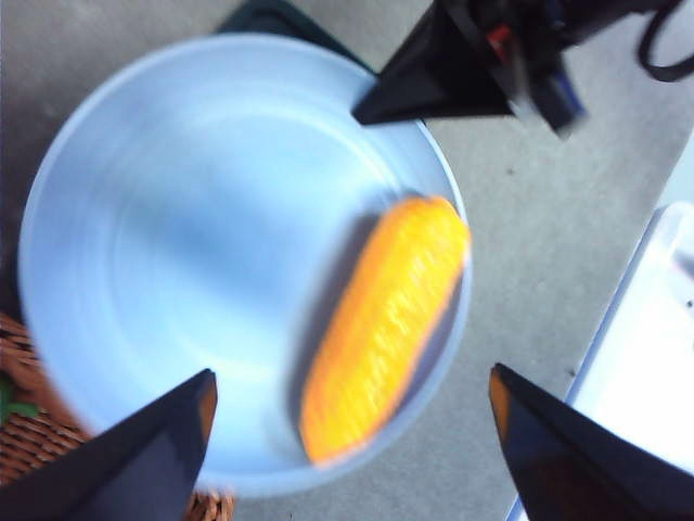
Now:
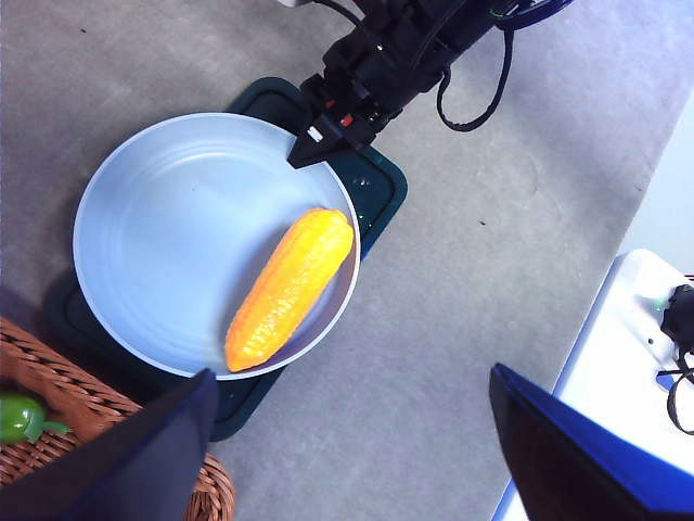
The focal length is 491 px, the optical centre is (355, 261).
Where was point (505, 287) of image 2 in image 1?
[534, 244]
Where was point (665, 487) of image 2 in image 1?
on the gripper
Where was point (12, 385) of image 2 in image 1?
out of view
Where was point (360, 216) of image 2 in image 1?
hidden
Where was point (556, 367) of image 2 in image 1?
[588, 334]
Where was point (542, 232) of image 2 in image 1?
[576, 183]
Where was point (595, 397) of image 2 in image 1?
[629, 365]
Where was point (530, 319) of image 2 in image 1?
[561, 280]
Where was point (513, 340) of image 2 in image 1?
[542, 303]
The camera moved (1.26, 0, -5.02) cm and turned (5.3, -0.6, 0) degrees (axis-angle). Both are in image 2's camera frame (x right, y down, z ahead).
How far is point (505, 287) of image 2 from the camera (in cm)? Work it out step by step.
In image 1: (534, 244)
Lens distortion: small
With the camera's turn undone = (534, 244) rotated by (-5.3, 0.6, 0) degrees = (540, 289)
Shift in x = 540 - 505 = 35 px
Pixels from centre = 540 - 355 = 185 px
Depth = (focal length * move right - pixels from centre * move ahead) / shift = (491 * 1.26 - 185 * (-5.02)) / 35 = (618.66 - (-928.7)) / 35 = 1547.36 / 35 = 44.2 cm
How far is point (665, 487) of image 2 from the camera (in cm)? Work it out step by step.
In image 1: it moves with the camera, so can't triangulate
Depth by eye ≈ 7.0 cm
